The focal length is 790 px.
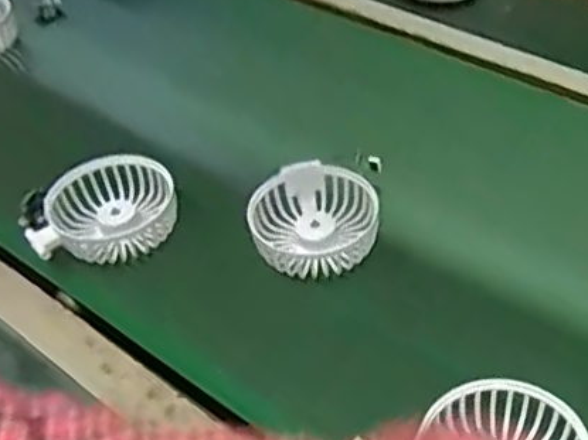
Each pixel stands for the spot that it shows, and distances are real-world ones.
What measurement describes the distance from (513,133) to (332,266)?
0.180 m

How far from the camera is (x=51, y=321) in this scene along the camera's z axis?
0.531 m

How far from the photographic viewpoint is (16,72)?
77.5 centimetres

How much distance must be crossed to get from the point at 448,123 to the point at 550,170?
8.7 cm

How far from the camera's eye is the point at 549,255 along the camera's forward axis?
24.07 inches

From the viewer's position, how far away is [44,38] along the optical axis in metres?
0.797

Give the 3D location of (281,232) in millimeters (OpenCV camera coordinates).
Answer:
(-8, 11, 565)

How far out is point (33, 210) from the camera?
585 mm

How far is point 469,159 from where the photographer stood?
23.43 inches

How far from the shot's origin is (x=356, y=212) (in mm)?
546

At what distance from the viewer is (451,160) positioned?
596mm

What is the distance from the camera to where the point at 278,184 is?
567mm

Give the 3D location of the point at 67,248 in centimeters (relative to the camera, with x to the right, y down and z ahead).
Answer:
(-15.2, 2.1, 54.9)

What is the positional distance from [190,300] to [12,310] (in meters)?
0.130

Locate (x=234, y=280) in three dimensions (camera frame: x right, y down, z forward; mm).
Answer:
(-46, 50, 637)
